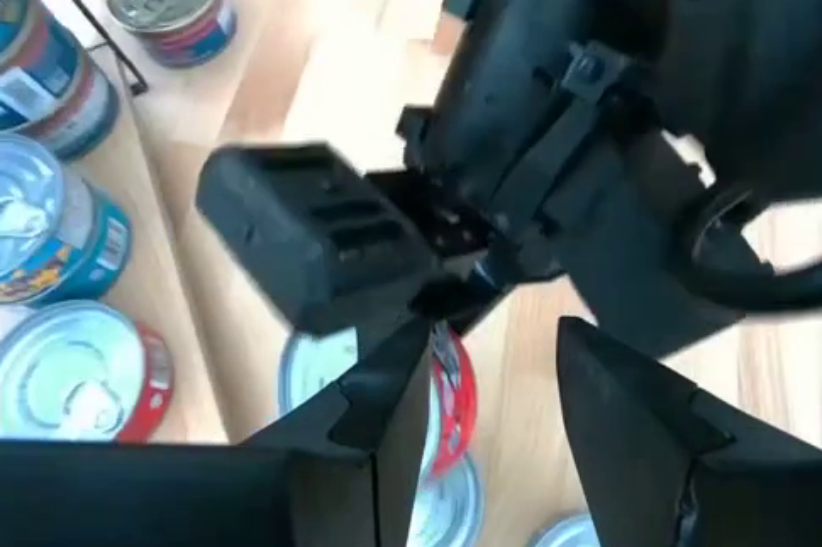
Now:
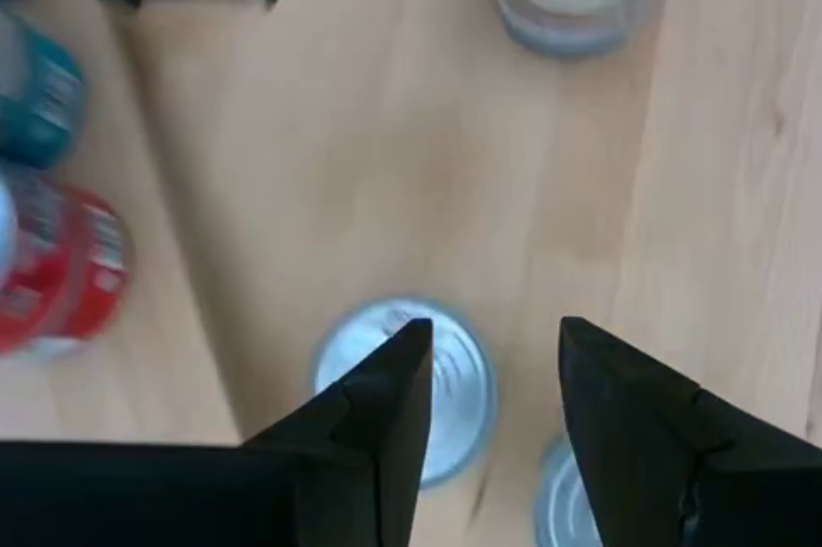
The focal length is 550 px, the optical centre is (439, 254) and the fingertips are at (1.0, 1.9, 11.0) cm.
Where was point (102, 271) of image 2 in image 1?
[155, 392]
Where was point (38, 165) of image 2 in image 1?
[94, 296]
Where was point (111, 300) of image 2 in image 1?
[157, 416]
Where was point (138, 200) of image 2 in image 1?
[179, 328]
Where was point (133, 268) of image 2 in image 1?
[172, 386]
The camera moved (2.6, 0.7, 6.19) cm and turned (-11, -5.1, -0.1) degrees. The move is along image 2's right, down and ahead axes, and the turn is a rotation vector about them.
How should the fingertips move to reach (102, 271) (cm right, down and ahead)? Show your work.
Same point in image 1: (155, 392)
Lens distortion: small
Without the rotation = (155, 392) rotated by (11, 5.1, 0.1) degrees = (221, 280)
Disparity in x = 221 − 102 = 119 px
Pixels from centre = 221 − 439 = -218 px
Depth = (focal length × move right − pixels from centre × move ahead) ÷ disparity = (550 × 2.6 − (-218) × 6.19) ÷ 119 = (1430 − (-1349.42)) ÷ 119 = 2779.42 ÷ 119 = 23.4 cm
Right of the camera ≈ -14.5 cm
Down from the camera ≈ 0.7 cm
Offset = (right, down, depth) − fingertips = (-14.5, 0.7, 23.4) − (1.0, 1.9, 11.0) = (-15.5, -1.2, 12.4) cm
If I closed now, would that point be between the fingertips? no
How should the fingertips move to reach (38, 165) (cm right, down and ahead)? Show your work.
Same point in image 1: (94, 296)
Lens distortion: small
Without the rotation = (94, 296) rotated by (11, 5.1, 0.1) degrees = (158, 190)
Disparity in x = 158 − 38 = 120 px
Pixels from centre = 158 − 439 = -281 px
Depth = (focal length × move right − pixels from centre × move ahead) ÷ disparity = (550 × 2.6 − (-281) × 6.19) ÷ 120 = (1430 − (-1739.39)) ÷ 120 = 3169.39 ÷ 120 = 26.4 cm
Right of the camera ≈ -19.5 cm
Down from the camera ≈ -4.4 cm
Offset = (right, down, depth) − fingertips = (-19.5, -4.4, 26.4) − (1.0, 1.9, 11.0) = (-20.5, -6.3, 15.4) cm
If I closed now, would that point be between the fingertips? no
